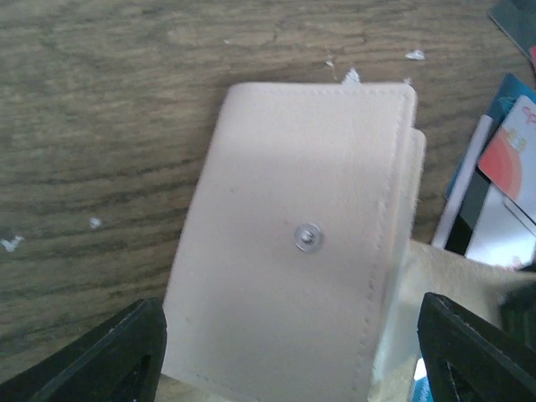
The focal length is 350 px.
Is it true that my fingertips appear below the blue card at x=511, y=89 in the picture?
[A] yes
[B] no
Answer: A
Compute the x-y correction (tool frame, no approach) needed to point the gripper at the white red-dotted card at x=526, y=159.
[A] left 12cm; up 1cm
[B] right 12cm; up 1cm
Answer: B
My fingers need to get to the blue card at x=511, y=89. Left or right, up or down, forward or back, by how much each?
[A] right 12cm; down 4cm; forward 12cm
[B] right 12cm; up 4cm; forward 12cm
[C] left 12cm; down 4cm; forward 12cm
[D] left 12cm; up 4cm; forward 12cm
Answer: B
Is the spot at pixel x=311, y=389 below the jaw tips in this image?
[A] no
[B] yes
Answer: B
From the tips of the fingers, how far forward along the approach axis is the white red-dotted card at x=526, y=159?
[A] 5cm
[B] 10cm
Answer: B
